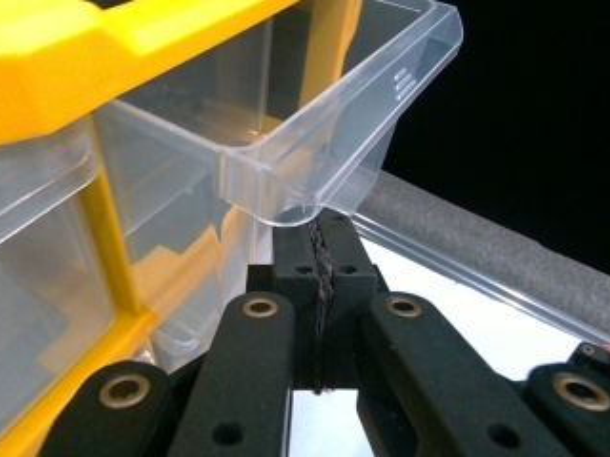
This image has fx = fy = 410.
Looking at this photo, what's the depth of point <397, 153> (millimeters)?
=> 1314 mm
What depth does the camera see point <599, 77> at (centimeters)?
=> 93.8 cm
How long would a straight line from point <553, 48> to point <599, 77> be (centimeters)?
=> 11.1 cm
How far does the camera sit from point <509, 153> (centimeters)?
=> 113.5 cm
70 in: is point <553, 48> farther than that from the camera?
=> no
